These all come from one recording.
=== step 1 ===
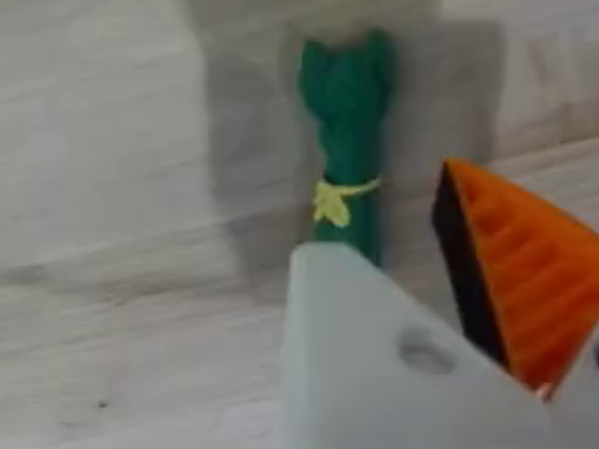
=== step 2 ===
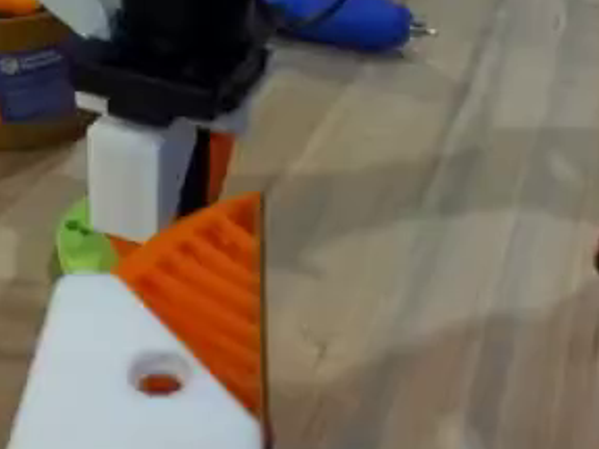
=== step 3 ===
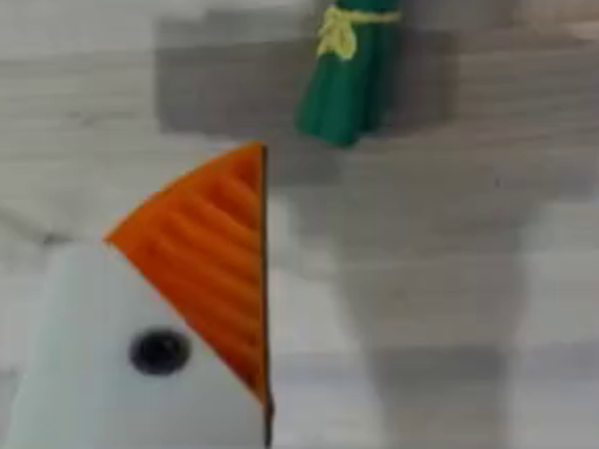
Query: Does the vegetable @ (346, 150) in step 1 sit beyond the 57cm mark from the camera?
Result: no
